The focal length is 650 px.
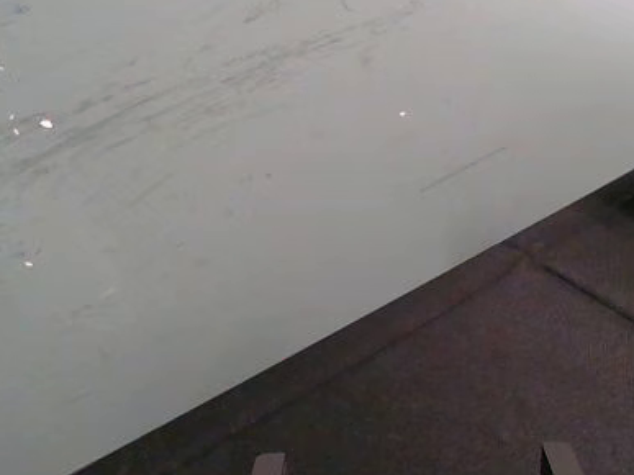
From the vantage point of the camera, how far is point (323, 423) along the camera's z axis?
0.371 m

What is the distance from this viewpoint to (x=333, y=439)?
0.355 metres

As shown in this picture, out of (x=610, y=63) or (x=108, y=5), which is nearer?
(x=108, y=5)

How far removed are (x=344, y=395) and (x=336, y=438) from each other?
0.034 metres

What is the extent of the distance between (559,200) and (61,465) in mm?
645

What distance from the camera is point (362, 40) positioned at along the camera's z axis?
25.59 inches

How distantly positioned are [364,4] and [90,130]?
0.956 feet

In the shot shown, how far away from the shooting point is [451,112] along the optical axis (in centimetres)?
69.5

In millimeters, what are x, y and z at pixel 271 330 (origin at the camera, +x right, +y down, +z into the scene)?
(-50, 104, 742)

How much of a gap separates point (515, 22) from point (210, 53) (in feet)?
1.063

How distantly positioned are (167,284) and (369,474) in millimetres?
424

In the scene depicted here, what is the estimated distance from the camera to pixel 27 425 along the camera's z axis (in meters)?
0.723

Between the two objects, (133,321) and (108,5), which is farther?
(133,321)

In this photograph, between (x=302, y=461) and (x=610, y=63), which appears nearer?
(x=302, y=461)

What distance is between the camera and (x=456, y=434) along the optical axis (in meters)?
0.318

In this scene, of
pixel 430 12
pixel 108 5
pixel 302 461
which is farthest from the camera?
pixel 430 12

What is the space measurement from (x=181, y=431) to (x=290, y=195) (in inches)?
12.65

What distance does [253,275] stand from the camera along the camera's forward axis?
0.715m

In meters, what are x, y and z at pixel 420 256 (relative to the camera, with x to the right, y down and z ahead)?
(0.121, 0.022, 0.748)

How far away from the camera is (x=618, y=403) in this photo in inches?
11.35

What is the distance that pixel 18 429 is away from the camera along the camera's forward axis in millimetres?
722

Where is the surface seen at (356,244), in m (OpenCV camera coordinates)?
(0.045, 0.008, 0.726)

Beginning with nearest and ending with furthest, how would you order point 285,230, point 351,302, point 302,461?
point 302,461 < point 285,230 < point 351,302
